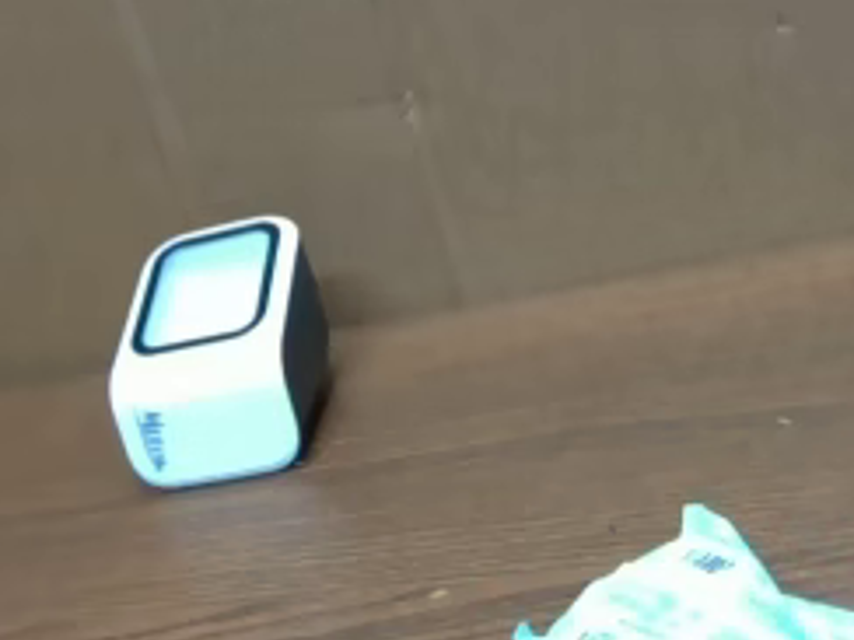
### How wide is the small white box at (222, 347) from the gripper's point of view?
about 10.8 cm

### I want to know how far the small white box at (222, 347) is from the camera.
about 53.0 cm

